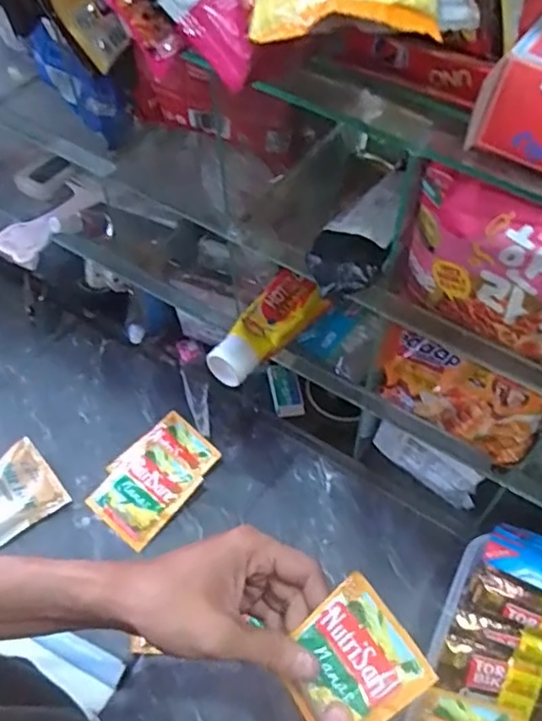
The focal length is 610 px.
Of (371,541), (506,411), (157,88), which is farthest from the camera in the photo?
(371,541)

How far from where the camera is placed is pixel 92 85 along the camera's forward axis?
1.601 feet

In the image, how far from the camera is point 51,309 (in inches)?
28.94

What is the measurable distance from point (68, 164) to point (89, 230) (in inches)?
3.78

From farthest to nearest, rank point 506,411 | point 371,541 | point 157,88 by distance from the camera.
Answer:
point 371,541, point 157,88, point 506,411

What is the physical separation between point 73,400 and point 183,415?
12.2cm

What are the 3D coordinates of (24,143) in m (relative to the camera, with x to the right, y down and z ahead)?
(-0.240, -0.212, 0.627)

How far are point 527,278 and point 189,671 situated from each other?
0.407m

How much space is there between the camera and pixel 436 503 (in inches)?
22.77

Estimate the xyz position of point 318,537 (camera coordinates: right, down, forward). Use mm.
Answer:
(48, 173, 583)

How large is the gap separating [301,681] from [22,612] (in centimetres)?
17.5

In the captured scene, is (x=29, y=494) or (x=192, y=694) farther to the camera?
(x=29, y=494)

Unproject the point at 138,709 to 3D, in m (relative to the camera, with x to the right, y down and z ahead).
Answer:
(-0.103, 0.277, 0.482)

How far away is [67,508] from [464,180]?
0.461m

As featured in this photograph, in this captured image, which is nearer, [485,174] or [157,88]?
[485,174]

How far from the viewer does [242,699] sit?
0.489 meters

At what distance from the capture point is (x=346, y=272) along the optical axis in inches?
14.80

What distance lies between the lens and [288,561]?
1.248ft

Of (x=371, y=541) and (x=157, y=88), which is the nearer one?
(x=157, y=88)

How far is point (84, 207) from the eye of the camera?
619mm

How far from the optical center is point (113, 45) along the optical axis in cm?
37.1

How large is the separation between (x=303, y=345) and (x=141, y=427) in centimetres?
21.5

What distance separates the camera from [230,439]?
633 millimetres
